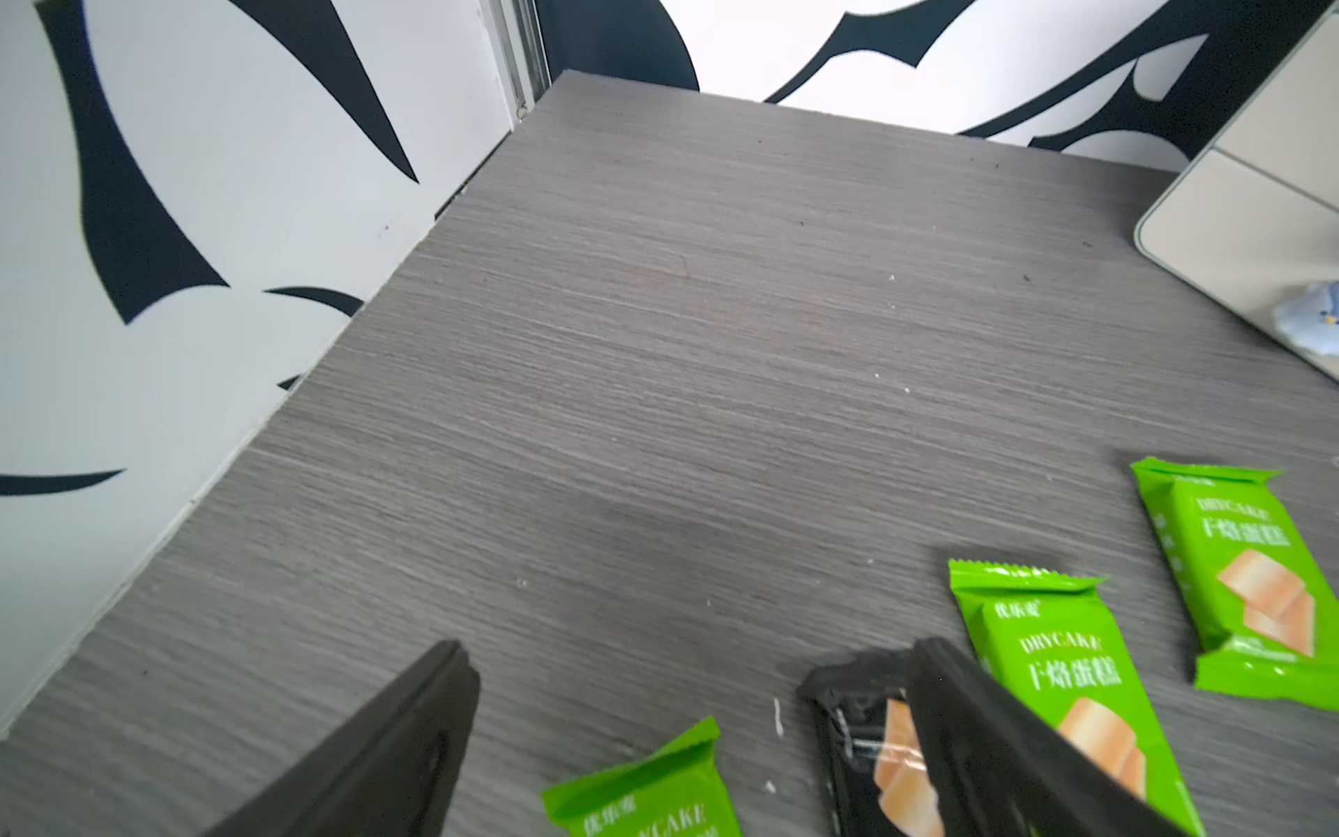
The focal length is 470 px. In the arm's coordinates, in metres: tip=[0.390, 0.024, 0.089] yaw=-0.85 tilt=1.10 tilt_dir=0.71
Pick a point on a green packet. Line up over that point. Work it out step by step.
Green packet: at (653, 790)
Where the gripper would land: (670, 712)
Gap right in the image ≈ -0.005 m
Gap up in the image ≈ -0.019 m
Image right, in the arm's axes = (cos(yaw), sin(yaw)) = (cos(-0.85), sin(-0.85)) = (0.660, -0.751)
Image up, in the arm's axes = (-sin(yaw), cos(yaw)) = (0.751, 0.660)
Move = gap right × image right + gap up × image up = -0.005 × (0.660, -0.751) + (-0.019) × (0.751, 0.660) = (-0.018, -0.009) m
New position = tip + move = (0.390, 0.024) + (-0.018, -0.009) = (0.372, 0.015) m
Length of the move = √((-0.018)² + (-0.009)²) = 0.02012 m
Lined up before moving (within 0.02 m)? 0.02012 ≥ 0.02, so no
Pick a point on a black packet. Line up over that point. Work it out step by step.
Black packet: at (862, 731)
Where the gripper would land: (670, 712)
Gap right in the image ≈ 0.059 m
Gap up in the image ≈ -0.006 m
Image right, in the arm's axes = (cos(yaw), sin(yaw)) = (cos(-0.85), sin(-0.85)) = (0.660, -0.751)
Image up, in the arm's axes = (-sin(yaw), cos(yaw)) = (0.751, 0.660)
Move = gap right × image right + gap up × image up = 0.059 × (0.660, -0.751) + (-0.006) × (0.751, 0.660) = (0.034, -0.048) m
New position = tip + move = (0.390, 0.024) + (0.034, -0.048) = (0.424, -0.024) m
Length of the move = √(0.034² + (-0.048)²) = 0.059 m
Lined up before moving (within 0.02 m)? 0.059 ≥ 0.02, so no
